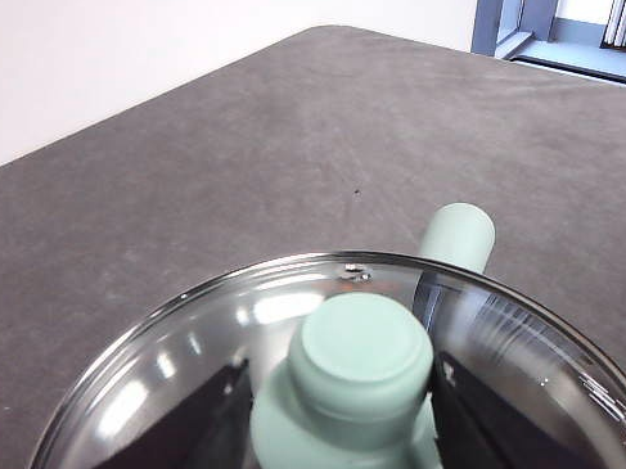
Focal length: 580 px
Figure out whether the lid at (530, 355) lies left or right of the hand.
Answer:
right
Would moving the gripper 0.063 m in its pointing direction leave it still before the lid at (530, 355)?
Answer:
no
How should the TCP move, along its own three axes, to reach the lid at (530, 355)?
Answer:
right: 0.055 m, down: 0.023 m, forward: 0.044 m
